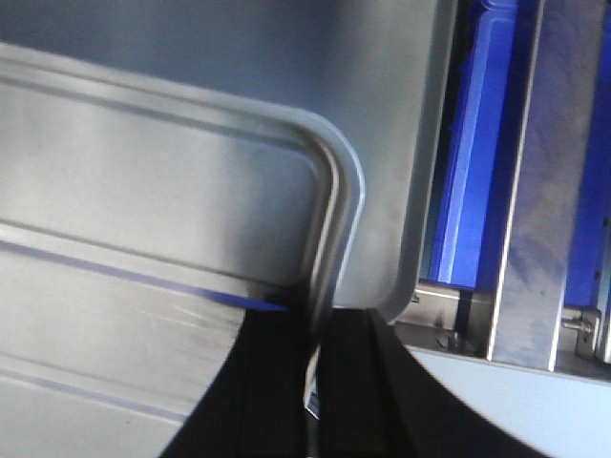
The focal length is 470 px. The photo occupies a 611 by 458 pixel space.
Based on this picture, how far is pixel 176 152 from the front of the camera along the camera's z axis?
0.143m

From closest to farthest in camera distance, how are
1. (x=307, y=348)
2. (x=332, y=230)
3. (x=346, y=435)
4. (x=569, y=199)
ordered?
(x=346, y=435) < (x=307, y=348) < (x=332, y=230) < (x=569, y=199)

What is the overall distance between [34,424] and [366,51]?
0.240 m

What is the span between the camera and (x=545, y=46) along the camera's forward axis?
0.812 feet

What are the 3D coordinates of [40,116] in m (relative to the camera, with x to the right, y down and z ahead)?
(-0.081, -0.030, 0.146)

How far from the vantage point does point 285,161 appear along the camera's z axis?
13.6cm

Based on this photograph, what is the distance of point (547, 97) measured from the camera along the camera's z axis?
24.8 centimetres

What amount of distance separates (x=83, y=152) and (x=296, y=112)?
69 millimetres

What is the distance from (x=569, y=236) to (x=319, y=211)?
0.172m

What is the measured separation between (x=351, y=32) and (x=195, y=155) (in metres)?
0.165

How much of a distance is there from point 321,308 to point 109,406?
0.110 metres

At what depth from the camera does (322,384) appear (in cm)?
8.8

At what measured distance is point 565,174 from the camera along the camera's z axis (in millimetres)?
246

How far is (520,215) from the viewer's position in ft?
0.813

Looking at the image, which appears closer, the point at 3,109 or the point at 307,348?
the point at 307,348

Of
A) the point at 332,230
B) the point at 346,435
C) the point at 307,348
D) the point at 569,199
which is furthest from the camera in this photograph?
the point at 569,199

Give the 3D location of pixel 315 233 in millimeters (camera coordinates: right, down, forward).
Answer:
(3, 6, 135)

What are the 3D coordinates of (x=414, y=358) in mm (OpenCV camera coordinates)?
(21, 27, 89)

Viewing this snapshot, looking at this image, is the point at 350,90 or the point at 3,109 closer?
the point at 3,109

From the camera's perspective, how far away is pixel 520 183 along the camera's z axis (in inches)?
9.81

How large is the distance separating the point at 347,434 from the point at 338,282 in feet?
0.174

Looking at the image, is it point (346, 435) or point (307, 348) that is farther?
point (307, 348)

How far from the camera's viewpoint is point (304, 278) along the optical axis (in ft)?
0.441
